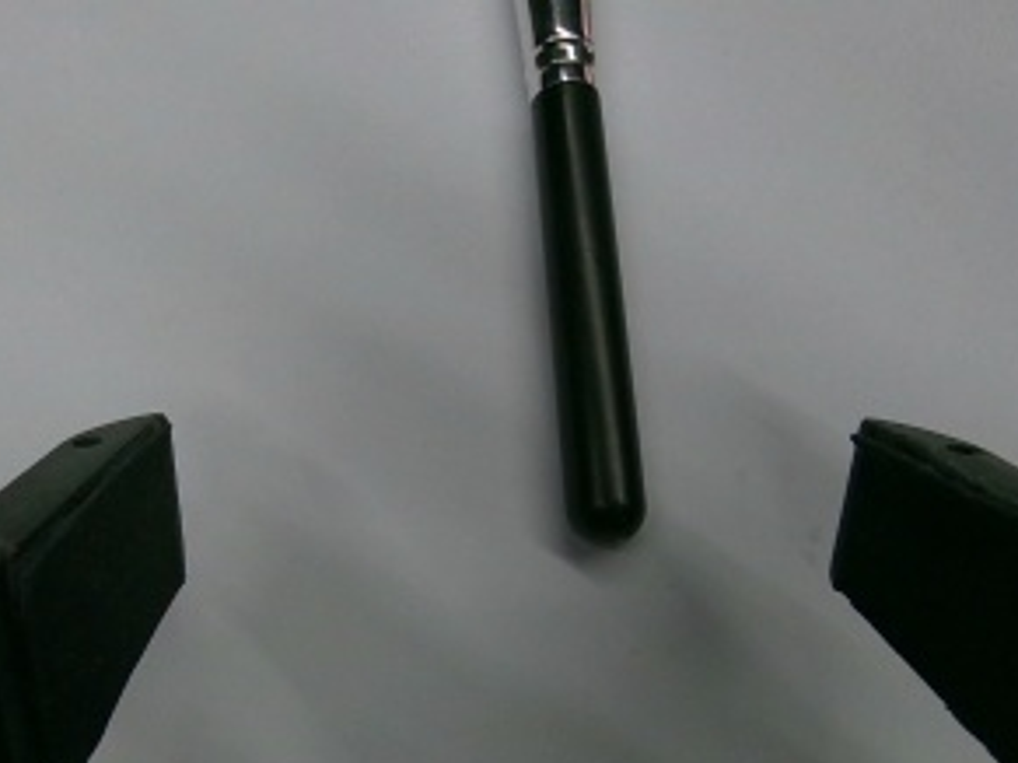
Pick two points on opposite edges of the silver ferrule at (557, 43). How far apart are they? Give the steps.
Real size ≈ 1.2 cm
Opposite edges: (521, 49), (591, 39)
Size in the image = √((591 - 521)² + (49 - 39)²) = 71 px
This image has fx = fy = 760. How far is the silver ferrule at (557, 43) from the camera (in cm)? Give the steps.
Depth = focal length · real size / size in the image = 760 · 1.2 / 71 = 12.8 cm
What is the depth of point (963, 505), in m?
0.072
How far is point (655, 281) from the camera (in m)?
0.129
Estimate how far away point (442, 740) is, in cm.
10.8
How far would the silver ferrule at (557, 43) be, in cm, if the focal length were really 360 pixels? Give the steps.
Depth = focal length · real size / size in the image = 360 · 1.2 / 71 = 6.1 cm
